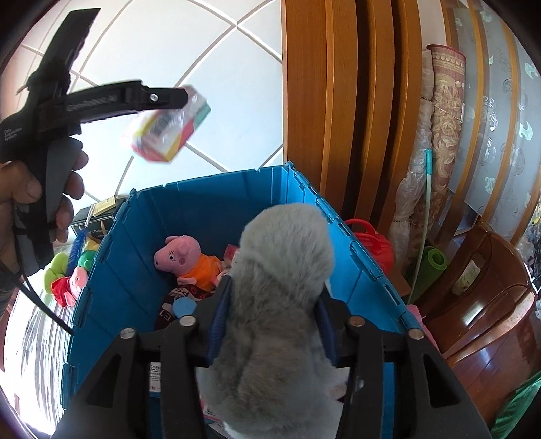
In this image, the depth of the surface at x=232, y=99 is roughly 58 cm.
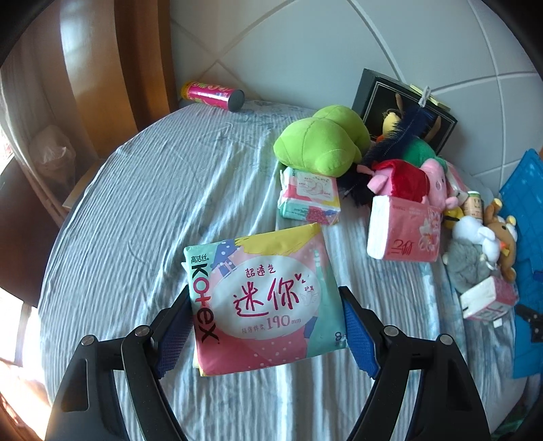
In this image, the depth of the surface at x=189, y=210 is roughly 31 cm.
